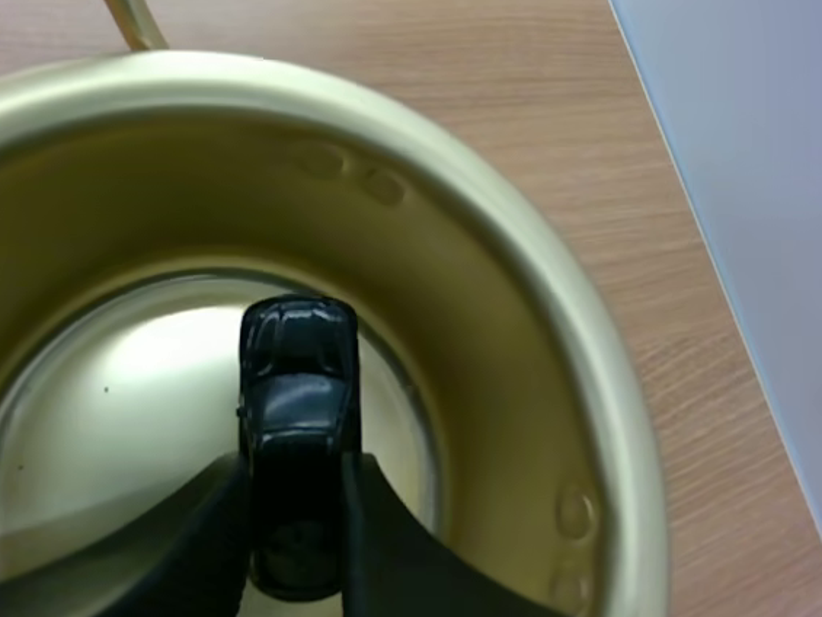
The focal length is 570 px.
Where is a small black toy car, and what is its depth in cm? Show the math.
Location: (300, 405)
Edges: (295, 295), (305, 596)
Span in pixels = √((305 − 295)² + (596 − 295)²) = 301 px
Actual span ≈ 6.3 cm
Depth = focal length × actual span ÷ span in pixels = 570 × 6.3 ÷ 301 = 11.9 cm
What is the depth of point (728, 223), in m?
0.213
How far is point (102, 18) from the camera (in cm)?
18.4
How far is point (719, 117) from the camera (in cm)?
20.9
